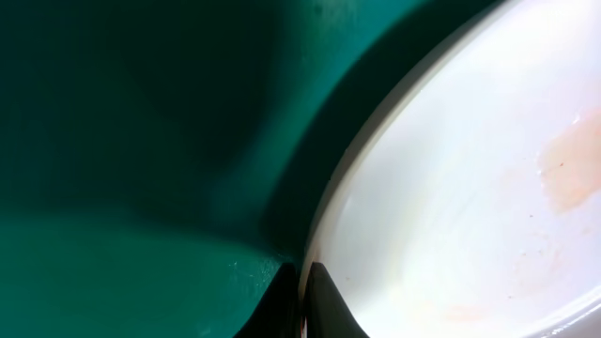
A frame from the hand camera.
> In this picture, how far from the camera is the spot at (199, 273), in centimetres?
9.9 cm.
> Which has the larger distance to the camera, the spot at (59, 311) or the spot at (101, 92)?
The spot at (59, 311).
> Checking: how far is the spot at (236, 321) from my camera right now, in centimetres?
11.3 cm.
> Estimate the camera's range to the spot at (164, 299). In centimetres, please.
10.2 cm.
